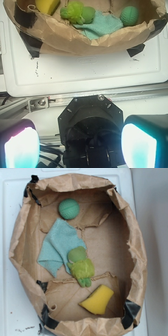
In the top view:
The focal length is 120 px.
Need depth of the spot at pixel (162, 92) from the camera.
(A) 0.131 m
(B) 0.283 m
B
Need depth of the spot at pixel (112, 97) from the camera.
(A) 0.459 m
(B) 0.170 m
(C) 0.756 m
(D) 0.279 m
D
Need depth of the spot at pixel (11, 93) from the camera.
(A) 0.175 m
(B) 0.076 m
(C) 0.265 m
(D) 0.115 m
C
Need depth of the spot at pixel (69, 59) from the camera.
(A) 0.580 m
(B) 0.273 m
B
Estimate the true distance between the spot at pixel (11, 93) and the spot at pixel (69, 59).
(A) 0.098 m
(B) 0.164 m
B
